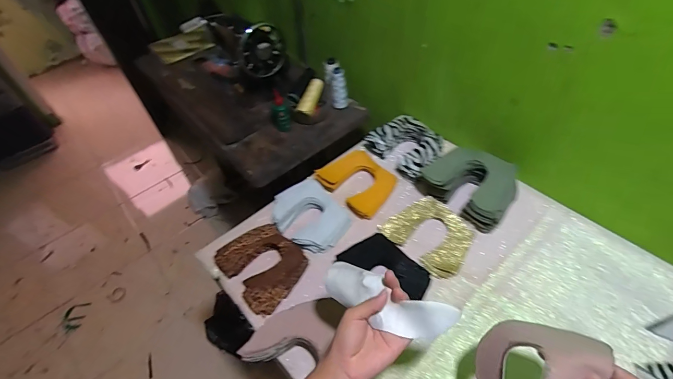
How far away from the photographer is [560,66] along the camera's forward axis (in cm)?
57.2

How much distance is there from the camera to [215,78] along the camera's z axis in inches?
44.22

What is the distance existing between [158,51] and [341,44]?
72.4 centimetres

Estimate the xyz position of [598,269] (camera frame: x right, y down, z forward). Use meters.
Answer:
(0.468, 0.143, 0.616)

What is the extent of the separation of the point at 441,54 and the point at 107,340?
62.28 inches

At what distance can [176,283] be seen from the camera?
1.46 m

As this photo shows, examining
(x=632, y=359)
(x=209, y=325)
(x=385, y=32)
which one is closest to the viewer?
(x=632, y=359)

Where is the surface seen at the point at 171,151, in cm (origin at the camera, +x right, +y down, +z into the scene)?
(-104.2, -23.9, 218.3)

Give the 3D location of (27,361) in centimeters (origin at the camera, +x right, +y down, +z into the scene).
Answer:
(-120.6, 67.2, 134.7)

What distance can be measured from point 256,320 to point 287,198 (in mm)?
248

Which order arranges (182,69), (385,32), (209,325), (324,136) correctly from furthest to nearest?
(209,325) → (182,69) → (324,136) → (385,32)

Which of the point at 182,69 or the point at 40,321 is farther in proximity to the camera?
the point at 40,321

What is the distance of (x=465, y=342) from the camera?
1.786 feet

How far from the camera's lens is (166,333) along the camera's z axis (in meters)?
1.37

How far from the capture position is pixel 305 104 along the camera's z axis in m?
0.94

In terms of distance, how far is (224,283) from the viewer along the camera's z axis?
664 millimetres

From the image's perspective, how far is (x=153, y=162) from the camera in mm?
2132

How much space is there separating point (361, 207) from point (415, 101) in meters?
0.33

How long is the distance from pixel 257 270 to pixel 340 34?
2.356 ft

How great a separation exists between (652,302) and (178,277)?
1.52 m

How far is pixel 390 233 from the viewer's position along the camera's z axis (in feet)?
2.25

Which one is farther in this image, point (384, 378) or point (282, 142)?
point (282, 142)
